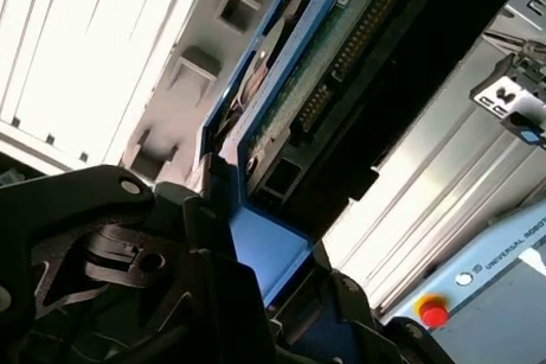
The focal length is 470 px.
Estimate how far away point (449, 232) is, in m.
0.529
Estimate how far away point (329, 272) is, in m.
0.132
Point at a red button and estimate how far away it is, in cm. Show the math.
Position in the image: (435, 314)
Opposite edges: (427, 301), (440, 326)
Size in pixels = √((440 - 427)² + (326 - 301)²) = 28 px
Real size ≈ 3.1 cm
Depth = focal length · real size / size in pixels = 470 · 3.1 / 28 = 52.0 cm
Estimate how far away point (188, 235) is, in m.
0.111
